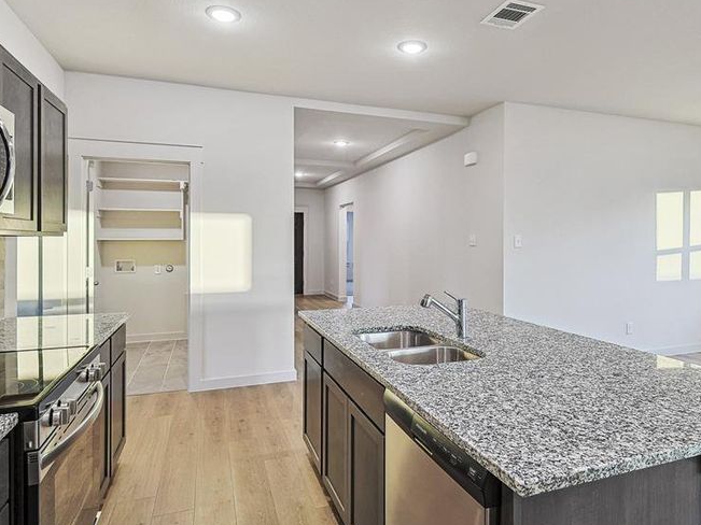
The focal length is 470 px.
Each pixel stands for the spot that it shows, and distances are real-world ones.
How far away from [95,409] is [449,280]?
13.2ft

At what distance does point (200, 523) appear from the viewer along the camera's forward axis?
2201 millimetres

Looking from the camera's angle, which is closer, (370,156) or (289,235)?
(289,235)

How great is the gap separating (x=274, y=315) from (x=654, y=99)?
393cm

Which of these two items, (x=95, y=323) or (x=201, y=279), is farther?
(x=201, y=279)

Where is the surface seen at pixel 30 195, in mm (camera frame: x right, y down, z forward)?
(-1374, -295, 2103)

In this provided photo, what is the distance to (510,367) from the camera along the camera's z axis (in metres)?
1.56

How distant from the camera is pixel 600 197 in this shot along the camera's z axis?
180 inches

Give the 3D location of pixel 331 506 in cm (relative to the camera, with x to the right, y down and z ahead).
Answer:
(-9, 115, 229)

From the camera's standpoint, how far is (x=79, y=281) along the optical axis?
370 cm

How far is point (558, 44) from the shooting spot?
9.51 ft

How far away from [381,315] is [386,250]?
14.9 feet

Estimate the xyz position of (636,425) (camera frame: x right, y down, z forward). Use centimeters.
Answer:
(67, 38, 107)

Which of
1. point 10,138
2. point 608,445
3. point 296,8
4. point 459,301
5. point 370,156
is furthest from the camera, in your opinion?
point 370,156

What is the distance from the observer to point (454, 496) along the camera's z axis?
1.10 m

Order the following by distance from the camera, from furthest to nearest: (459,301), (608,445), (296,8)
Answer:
(296,8)
(459,301)
(608,445)

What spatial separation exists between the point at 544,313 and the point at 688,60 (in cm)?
235

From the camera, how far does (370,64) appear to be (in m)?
3.33

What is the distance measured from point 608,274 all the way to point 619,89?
1.85 metres

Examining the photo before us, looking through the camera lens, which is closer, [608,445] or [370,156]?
[608,445]

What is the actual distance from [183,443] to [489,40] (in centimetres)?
317

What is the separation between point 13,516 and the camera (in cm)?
129

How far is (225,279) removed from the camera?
4012 millimetres
